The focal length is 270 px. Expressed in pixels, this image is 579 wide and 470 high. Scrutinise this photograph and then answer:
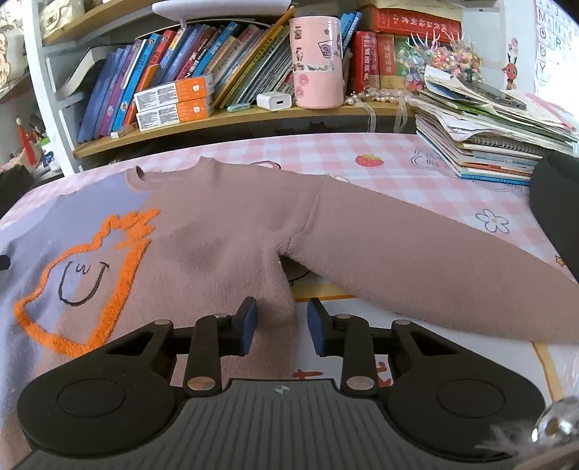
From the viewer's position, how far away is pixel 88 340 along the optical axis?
0.15m

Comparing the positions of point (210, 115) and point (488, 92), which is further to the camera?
point (210, 115)

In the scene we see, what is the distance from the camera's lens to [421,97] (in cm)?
37.0

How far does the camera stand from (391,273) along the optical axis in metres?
0.16

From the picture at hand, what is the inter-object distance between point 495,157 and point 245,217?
315 mm

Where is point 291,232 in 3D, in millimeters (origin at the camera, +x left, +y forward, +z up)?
(-8, 192, 6)

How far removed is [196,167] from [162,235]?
131 millimetres

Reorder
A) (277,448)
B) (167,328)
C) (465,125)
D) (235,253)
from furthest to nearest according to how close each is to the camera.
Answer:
(465,125)
(235,253)
(167,328)
(277,448)

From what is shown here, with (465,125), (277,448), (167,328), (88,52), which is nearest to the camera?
(277,448)

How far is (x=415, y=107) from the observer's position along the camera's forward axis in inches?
15.30

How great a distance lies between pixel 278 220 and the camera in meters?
0.20

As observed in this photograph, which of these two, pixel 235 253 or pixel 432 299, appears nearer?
pixel 432 299

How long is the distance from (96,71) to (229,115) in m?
0.34

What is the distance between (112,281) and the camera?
18.8cm

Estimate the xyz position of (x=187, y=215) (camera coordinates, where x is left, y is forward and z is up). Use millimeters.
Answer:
(88, 246, 24)

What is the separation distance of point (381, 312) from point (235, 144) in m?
0.36

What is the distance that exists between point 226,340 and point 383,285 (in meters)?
0.10

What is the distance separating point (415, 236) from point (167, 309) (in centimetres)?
17.2

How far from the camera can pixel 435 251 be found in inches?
6.43

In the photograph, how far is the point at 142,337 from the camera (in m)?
0.08

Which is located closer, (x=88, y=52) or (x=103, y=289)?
(x=103, y=289)

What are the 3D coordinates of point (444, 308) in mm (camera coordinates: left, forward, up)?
(-97, 135, -40)

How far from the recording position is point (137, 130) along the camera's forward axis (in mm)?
457
